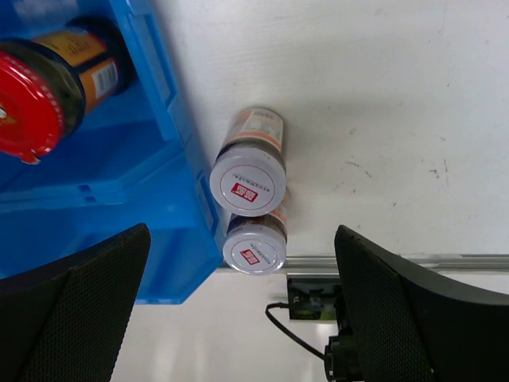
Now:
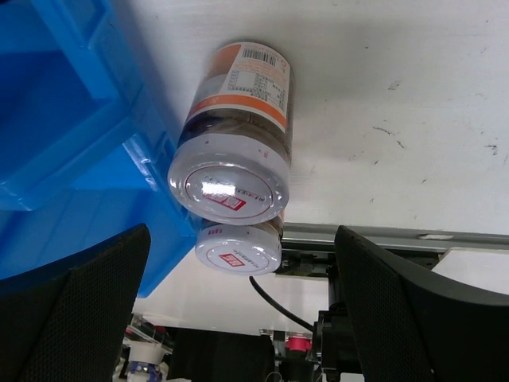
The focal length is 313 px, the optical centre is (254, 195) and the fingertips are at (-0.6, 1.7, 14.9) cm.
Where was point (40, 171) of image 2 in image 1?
[132, 178]
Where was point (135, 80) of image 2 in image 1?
[187, 132]
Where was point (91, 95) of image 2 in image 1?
[163, 138]
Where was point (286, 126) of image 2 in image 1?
[281, 149]
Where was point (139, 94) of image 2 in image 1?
[189, 140]
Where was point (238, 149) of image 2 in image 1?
[252, 154]
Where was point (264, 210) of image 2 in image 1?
[270, 199]
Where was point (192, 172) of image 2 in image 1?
[224, 173]
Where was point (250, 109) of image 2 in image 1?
[259, 137]
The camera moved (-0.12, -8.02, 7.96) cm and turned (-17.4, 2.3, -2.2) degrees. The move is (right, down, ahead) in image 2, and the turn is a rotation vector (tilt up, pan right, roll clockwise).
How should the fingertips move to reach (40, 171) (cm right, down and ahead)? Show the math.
Match in image 1: (132, 178)
Lens distortion: small
With the camera's turn undone = (132, 178) rotated by (17.4, -2.3, 2.2) degrees = (111, 71)
Parallax in y = 71 − 171 = -100 px
Pixels from centre = 71 − 195 = -124 px
Depth = (focal length × move down − pixels from centre × move ahead) ÷ parallax = (313 × (-8.02) − (-124) × 7.96) ÷ (-100) = (-2510.26 − (-987.04)) ÷ (-100) = -1523.22 ÷ (-100) = 15.2 cm
Right of the camera ≈ -10.6 cm
Down from the camera ≈ -1.2 cm
Offset = (right, down, depth) − fingertips = (-10.6, -1.2, 15.2) − (-0.6, 1.7, 14.9) = (-10.0, -2.9, 0.3) cm
Between the fingers? no
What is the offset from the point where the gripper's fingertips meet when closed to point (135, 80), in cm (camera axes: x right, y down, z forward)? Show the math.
Match in image 1: (187, 132)
Lens distortion: small
With the camera's turn undone = (187, 132) rotated by (17.4, -2.3, 2.2) degrees = (169, 18)
Parallax in y = 18 − 80 = -62 px
Pixels from centre = 18 − 195 = -177 px
Depth = (focal length × move down − pixels from centre × move ahead) ÷ parallax = (313 × (-8.02) − (-177) × 7.96) ÷ (-62) = (-2510.26 − (-1408.92)) ÷ (-62) = -1101.34 ÷ (-62) = 17.8 cm
Right of the camera = (x − centre x) × depth ÷ focal length = (135 − 254) × 17.8 ÷ 313 = -6.8 cm
Down from the camera = (y − centre y) × depth ÷ focal length = (80 − 195) × 17.8 ÷ 313 = -6.5 cm
Offset = (right, down, depth) − fingertips = (-6.8, -6.5, 17.8) − (-0.6, 1.7, 14.9) = (-6.2, -8.2, 2.9) cm
Between the fingers? no
